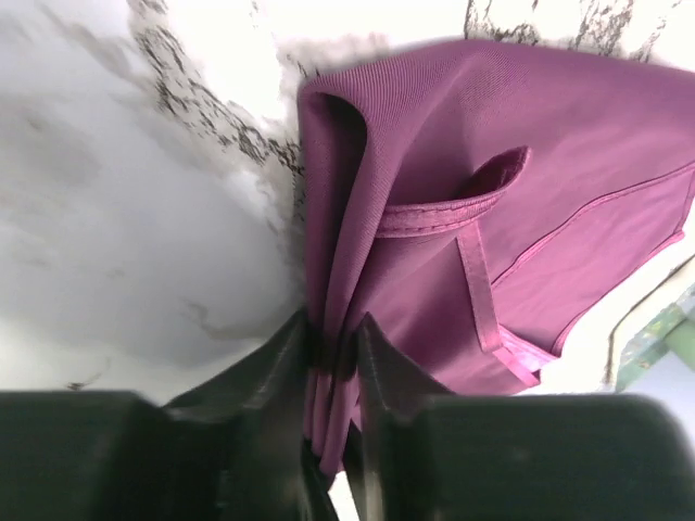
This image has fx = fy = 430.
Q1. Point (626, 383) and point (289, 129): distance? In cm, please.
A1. ~89.4cm

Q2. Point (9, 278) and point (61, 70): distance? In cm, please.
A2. ~4.6cm

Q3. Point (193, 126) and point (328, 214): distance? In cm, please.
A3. ~4.0cm

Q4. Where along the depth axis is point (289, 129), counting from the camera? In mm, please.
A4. Somewhere near 100mm.

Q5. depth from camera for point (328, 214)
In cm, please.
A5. Estimated at 11.4cm.

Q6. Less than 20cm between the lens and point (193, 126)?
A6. yes

